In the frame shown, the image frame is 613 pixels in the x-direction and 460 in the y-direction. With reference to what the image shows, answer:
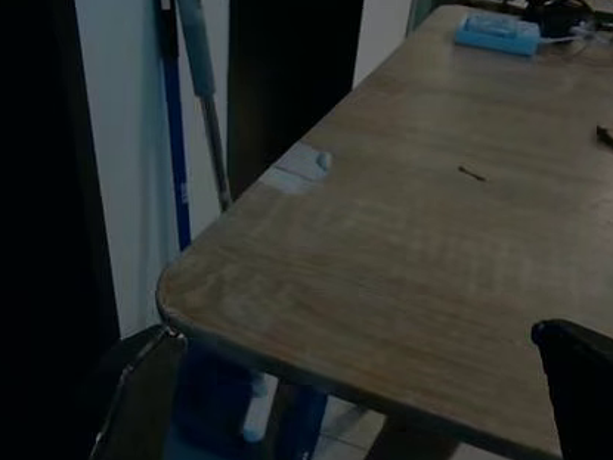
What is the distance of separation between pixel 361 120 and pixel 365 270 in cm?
20.1

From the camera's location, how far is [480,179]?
411mm

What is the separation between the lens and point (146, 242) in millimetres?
822

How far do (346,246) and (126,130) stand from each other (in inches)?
19.32

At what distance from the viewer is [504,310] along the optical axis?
0.949ft

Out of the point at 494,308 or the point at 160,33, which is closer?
the point at 494,308

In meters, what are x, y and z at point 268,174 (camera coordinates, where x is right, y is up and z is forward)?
(-0.024, 0.035, 0.381)

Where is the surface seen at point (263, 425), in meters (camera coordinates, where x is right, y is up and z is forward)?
(-0.068, -0.313, 0.946)

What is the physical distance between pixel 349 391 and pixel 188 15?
64.1 cm

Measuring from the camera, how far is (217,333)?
25.8 cm

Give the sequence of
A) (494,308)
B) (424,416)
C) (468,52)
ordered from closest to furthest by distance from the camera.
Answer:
(424,416), (494,308), (468,52)

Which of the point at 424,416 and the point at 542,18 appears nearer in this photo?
the point at 424,416

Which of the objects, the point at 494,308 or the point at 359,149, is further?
the point at 359,149

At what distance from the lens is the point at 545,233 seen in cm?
35.6

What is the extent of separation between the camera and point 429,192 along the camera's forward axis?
0.39 meters

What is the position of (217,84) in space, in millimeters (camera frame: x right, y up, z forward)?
(-134, 220, 928)

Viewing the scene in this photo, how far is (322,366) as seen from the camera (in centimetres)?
24.6

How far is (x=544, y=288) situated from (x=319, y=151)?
180mm

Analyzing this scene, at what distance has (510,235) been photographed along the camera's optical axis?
35.1cm

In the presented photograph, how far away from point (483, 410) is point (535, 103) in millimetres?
397

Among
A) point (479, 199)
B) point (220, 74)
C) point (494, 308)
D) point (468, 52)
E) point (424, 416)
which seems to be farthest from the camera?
point (220, 74)

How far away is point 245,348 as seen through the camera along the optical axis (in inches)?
9.97
